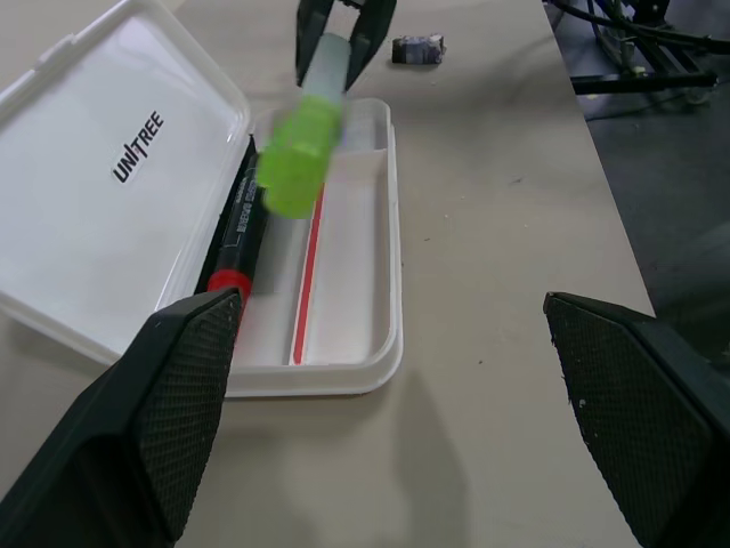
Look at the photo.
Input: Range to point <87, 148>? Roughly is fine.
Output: Roughly 7 in from the viewpoint.
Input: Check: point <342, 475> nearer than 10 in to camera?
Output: yes
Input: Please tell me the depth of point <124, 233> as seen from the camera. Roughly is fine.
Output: Point <124, 233> sits about 7 in away.
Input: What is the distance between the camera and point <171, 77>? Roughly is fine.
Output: Point <171, 77> sits about 10 in away.
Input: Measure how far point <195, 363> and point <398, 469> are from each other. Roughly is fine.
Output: Somewhere around 4 in.
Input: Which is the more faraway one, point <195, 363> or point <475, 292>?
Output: It would be point <475, 292>.
